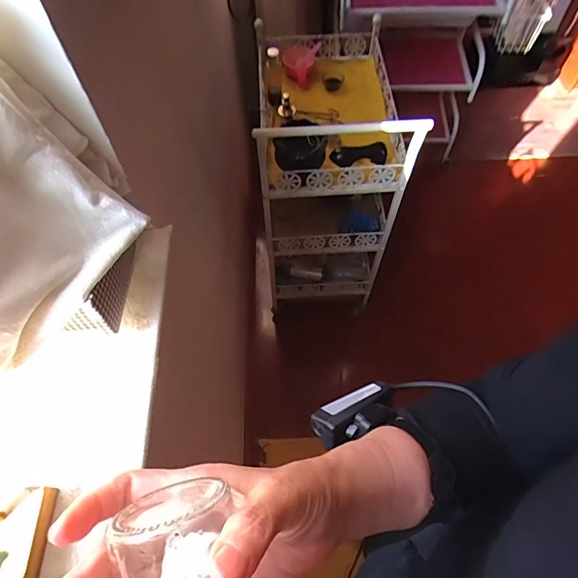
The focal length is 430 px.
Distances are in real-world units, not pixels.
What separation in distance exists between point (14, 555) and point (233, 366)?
45.97 inches

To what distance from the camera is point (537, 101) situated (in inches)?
72.81

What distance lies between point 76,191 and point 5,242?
74 millimetres

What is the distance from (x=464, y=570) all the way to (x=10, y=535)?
372mm

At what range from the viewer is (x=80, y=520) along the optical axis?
211mm

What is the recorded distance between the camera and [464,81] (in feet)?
4.621

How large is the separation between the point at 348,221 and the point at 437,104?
707 mm

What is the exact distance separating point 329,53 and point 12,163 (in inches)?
39.35

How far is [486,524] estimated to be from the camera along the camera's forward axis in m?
0.352

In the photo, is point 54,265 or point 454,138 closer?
point 54,265

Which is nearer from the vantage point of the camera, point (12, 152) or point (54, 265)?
point (12, 152)

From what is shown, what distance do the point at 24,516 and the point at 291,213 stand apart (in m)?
0.915

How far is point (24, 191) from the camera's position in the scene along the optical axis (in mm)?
358

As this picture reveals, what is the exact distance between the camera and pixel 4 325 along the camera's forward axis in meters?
0.341

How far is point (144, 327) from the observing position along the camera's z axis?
1.536ft

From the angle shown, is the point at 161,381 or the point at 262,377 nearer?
the point at 161,381

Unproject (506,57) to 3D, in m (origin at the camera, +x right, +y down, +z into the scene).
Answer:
(0.807, -0.859, 1.585)

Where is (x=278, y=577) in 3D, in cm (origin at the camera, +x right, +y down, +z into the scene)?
(-0.6, 16.4, 24.3)

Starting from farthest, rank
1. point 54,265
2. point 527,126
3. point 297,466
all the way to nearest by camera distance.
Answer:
point 527,126, point 54,265, point 297,466

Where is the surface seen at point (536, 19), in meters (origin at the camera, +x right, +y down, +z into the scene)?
(0.928, -1.009, 1.602)

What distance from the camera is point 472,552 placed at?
1.145ft

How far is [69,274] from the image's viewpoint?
0.388 metres

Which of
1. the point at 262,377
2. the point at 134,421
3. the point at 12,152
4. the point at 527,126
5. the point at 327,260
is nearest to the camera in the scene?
the point at 12,152
